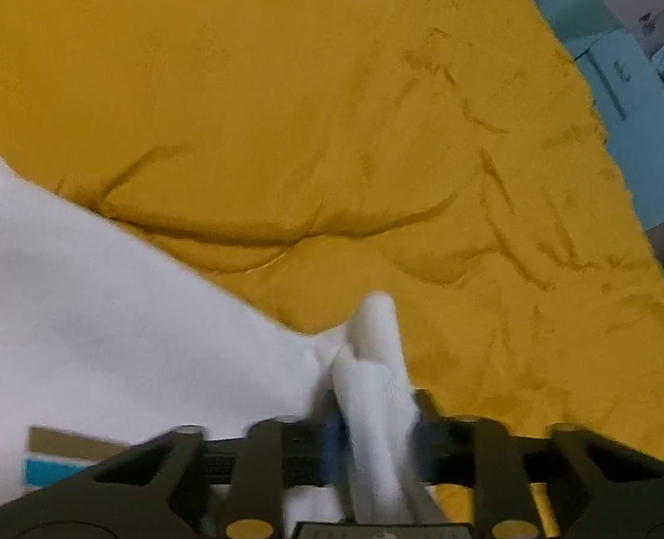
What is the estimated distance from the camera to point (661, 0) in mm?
1106

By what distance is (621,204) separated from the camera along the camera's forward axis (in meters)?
0.465

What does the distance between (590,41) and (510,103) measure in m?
1.443

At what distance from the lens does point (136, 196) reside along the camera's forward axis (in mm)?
168

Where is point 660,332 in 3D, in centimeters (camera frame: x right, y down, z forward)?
(33.1, 6.0, 37.5)

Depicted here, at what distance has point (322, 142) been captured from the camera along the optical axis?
234mm

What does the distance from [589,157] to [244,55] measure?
1.359 feet

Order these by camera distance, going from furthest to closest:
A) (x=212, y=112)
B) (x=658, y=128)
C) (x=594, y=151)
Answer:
(x=658, y=128) → (x=594, y=151) → (x=212, y=112)

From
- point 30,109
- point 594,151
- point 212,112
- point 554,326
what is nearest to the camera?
point 30,109

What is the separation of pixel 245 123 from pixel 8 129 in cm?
11.3

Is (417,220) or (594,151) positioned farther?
(594,151)

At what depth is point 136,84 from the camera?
0.189 meters

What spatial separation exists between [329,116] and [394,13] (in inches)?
7.16

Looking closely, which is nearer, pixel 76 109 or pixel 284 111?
pixel 76 109

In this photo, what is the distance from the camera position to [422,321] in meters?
0.213

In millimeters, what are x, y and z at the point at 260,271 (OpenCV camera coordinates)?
(-29, 1, 187)

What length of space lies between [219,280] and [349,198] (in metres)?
0.081

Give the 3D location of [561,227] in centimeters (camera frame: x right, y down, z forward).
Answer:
(18.5, -3.7, 33.9)

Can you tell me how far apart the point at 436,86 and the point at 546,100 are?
215 millimetres

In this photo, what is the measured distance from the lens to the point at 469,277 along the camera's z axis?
9.82 inches

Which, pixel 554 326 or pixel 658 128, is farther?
pixel 658 128

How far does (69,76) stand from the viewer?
6.72 inches

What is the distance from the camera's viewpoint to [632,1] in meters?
1.147
